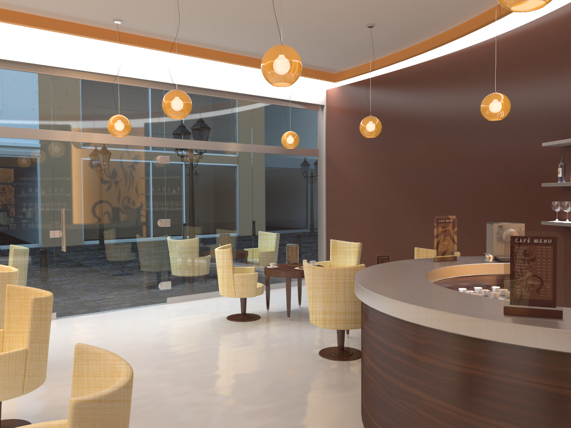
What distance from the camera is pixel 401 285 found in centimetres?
329

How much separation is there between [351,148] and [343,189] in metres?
0.79

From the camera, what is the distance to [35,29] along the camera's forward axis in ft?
20.9

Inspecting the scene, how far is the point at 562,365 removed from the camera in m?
2.21

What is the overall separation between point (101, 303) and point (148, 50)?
3.80 metres

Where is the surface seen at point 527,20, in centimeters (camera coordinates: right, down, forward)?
(301, -241, 615)

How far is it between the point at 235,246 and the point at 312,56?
136 inches

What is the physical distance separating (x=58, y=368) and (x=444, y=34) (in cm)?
638

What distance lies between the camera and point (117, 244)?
7.42 meters

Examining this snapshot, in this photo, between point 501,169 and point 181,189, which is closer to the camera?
point 501,169

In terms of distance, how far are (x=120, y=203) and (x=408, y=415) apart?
5.76 metres

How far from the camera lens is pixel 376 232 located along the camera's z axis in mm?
8684

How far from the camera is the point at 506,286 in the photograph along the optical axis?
96.2 inches

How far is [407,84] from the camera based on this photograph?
8.01 m

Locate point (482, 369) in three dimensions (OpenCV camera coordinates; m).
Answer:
(0.96, 0.76, 2.42)

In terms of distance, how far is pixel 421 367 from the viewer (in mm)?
2703

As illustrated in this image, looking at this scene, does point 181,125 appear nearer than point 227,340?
No

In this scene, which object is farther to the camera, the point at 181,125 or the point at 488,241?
the point at 181,125

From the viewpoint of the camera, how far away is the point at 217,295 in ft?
27.7

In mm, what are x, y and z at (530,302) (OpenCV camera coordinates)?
(1191, 430, 2408)

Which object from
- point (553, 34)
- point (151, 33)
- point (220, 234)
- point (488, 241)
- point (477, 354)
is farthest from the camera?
point (220, 234)

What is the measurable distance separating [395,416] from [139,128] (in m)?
6.03

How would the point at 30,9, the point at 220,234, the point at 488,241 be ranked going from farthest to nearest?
1. the point at 220,234
2. the point at 30,9
3. the point at 488,241
